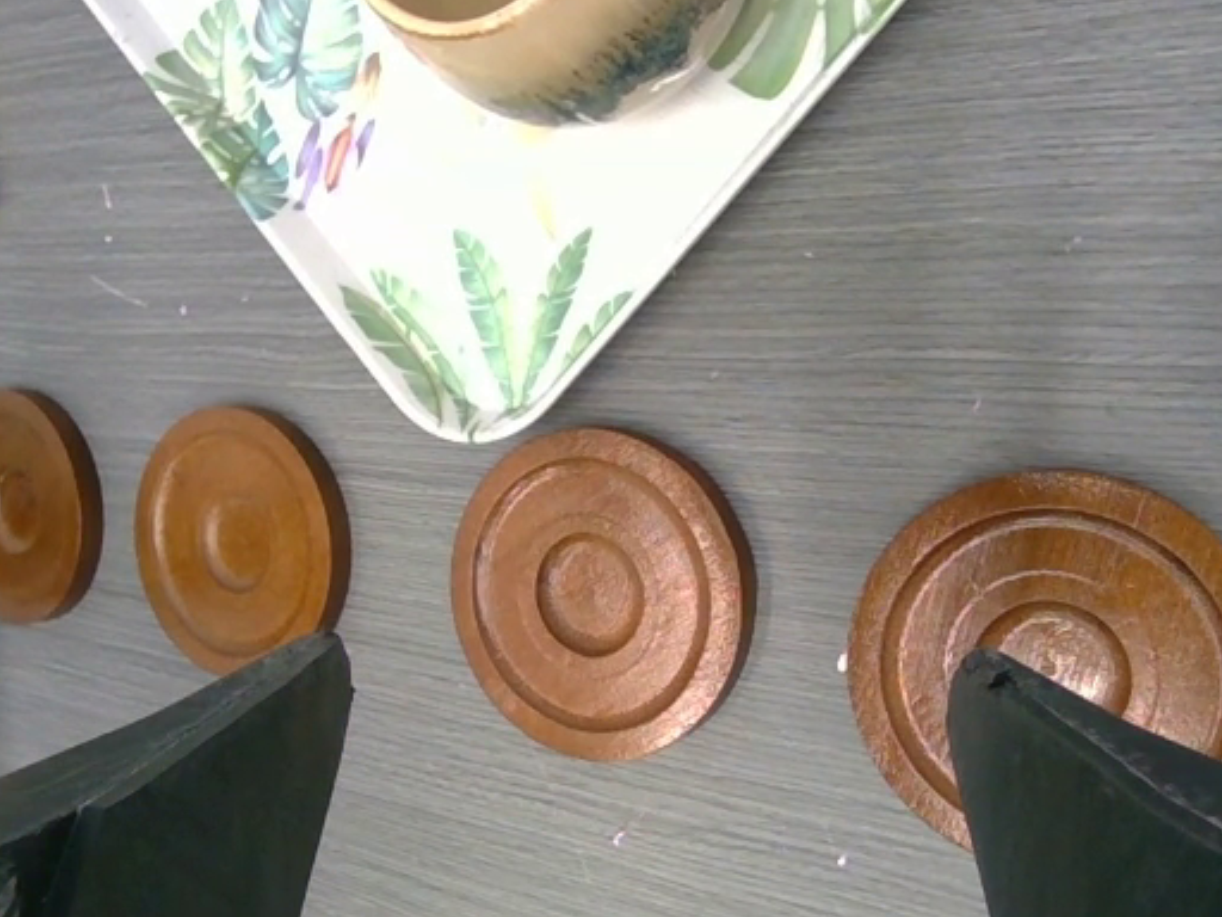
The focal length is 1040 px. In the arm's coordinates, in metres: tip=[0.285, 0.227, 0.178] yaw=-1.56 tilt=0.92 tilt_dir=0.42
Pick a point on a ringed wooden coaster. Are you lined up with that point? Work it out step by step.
Ringed wooden coaster: pixel (1058, 567)
Where the gripper would land if lowered vertically: (910, 580)
Offset right in the image ≈ 0.038 m
Offset up in the image ≈ 0.006 m
Image right, in the arm's axes = (cos(yaw), sin(yaw)) = (cos(-1.56), sin(-1.56)) = (0.011, -1.000)
Image up, in the arm's axes = (-sin(yaw), cos(yaw)) = (1.000, 0.011)
Move = offset right * image right + offset up * image up = 0.038 * (0.011, -1.000) + 0.006 * (1.000, 0.011) = (0.006, -0.038) m
Target = tip + move = (0.285, 0.227) + (0.006, -0.038) = (0.291, 0.189) m
Distance to move = sqrt(0.006^2 + (-0.038)^2) = 0.038 m
Lined up (within 0.02 m)? 0.038 >= 0.02, so no
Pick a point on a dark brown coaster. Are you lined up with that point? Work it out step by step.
Dark brown coaster: pixel (242, 536)
Where the gripper would land if lowered vertically: (910, 580)
Offset right in the image ≈ -0.267 m
Offset up in the image ≈ 0.009 m
Image right, in the arm's axes = (cos(yaw), sin(yaw)) = (cos(-1.56), sin(-1.56)) = (0.011, -1.000)
Image up, in the arm's axes = (-sin(yaw), cos(yaw)) = (1.000, 0.011)
Move = offset right * image right + offset up * image up = -0.267 * (0.011, -1.000) + 0.009 * (1.000, 0.011) = (0.006, 0.267) m
Target = tip + move = (0.285, 0.227) + (0.006, 0.267) = (0.291, 0.494) m
Distance to move = sqrt(0.006^2 + 0.267^2) = 0.267 m
Lined up (within 0.02 m)? 0.267 >= 0.02, so no
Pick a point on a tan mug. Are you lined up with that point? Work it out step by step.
Tan mug: pixel (566, 39)
Where the gripper would land if lowered vertically: (910, 580)
Offset right in the image ≈ -0.061 m
Offset up in the image ≈ 0.130 m
Image right, in the arm's axes = (cos(yaw), sin(yaw)) = (cos(-1.56), sin(-1.56)) = (0.011, -1.000)
Image up, in the arm's axes = (-sin(yaw), cos(yaw)) = (1.000, 0.011)
Move = offset right * image right + offset up * image up = -0.061 * (0.011, -1.000) + 0.130 * (1.000, 0.011) = (0.129, 0.062) m
Target = tip + move = (0.285, 0.227) + (0.129, 0.062) = (0.414, 0.289) m
Distance to move = sqrt(0.129^2 + 0.062^2) = 0.143 m
Lined up (within 0.02 m)? 0.143 >= 0.02, so no
